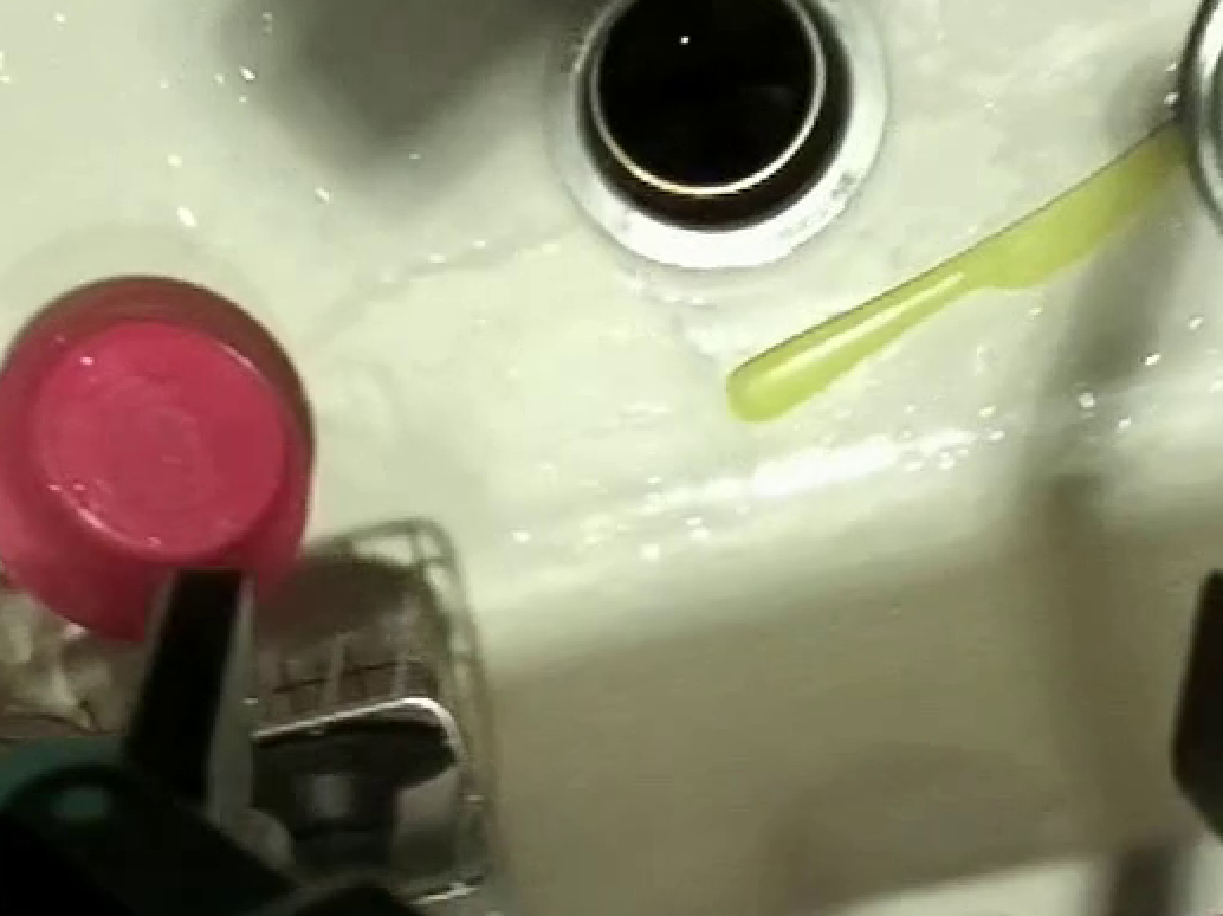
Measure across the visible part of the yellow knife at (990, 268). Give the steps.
Physical size ≈ 16.9 cm
Edges: (732, 415), (1184, 158)
Size in pixels = sqrt((1184 - 732)^2 + (415 - 158)^2) = 520 px
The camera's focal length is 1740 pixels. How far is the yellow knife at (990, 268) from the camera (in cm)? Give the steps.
Distance from the camera = focal length * physical size / size in pixels = 1740 * 16.9 / 520 = 56.5 cm
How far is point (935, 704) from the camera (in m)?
0.546
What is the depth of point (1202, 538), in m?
0.574
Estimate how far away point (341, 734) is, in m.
0.522
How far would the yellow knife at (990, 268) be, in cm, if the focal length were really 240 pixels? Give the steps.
Distance from the camera = focal length * physical size / size in pixels = 240 * 16.9 / 520 = 7.8 cm
